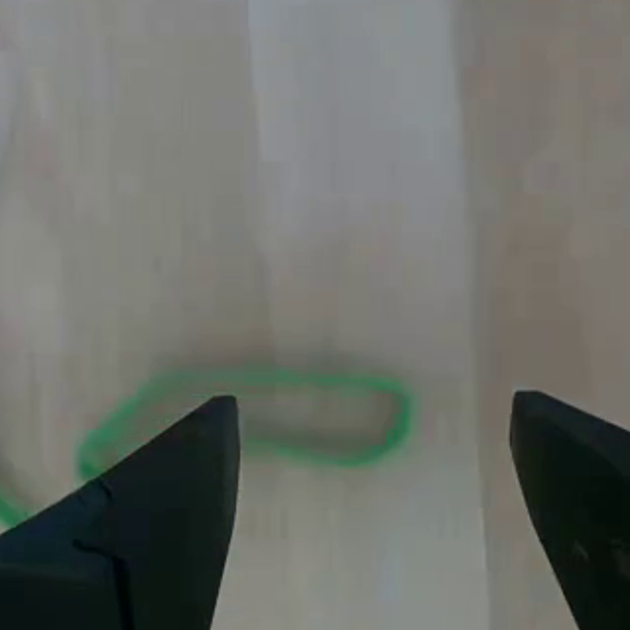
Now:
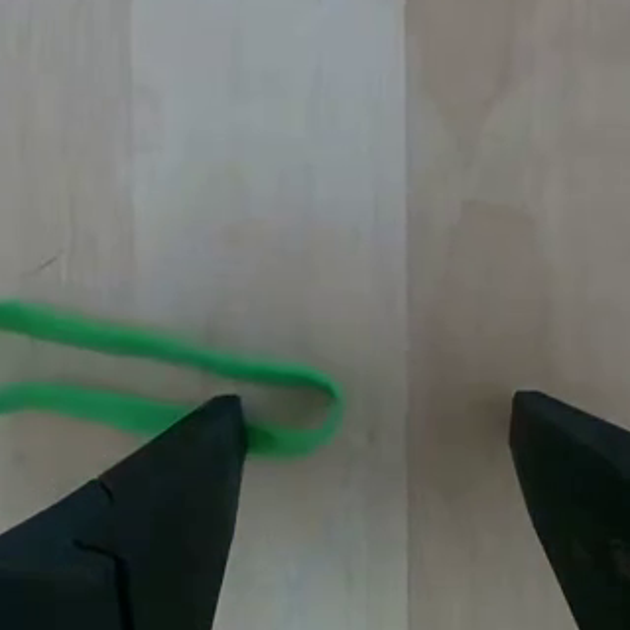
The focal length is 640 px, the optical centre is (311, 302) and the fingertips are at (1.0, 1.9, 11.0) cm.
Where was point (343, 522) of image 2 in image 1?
[418, 524]
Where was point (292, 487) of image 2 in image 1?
[369, 491]
